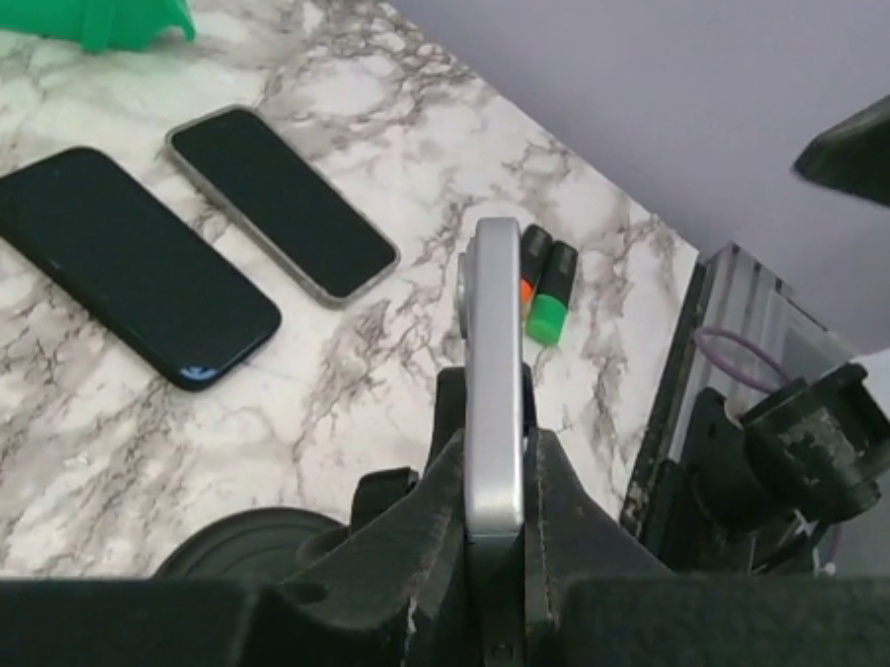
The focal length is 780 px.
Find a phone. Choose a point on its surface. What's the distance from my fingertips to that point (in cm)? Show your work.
Where the fingertips would meet: pixel (508, 447), depth ≈ 14.9 cm
Phone: pixel (74, 212), depth ≈ 40.7 cm
Forward = object depth - fingertip depth = 40.7 - 14.9 = 25.8 cm
Right of the fingertips ≈ -24.3 cm
Down from the fingertips ≈ -9.2 cm
Straight-line distance = sqrt(forward^2 + right^2 + down^2) = sqrt(25.8^2 + (-24.3)^2 + (-9.2)^2) = 36.6 cm
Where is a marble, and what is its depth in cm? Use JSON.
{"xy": [60, 462], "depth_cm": 35.0}
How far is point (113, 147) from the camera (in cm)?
45.5
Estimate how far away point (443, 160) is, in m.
0.62
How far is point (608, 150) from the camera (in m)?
0.76
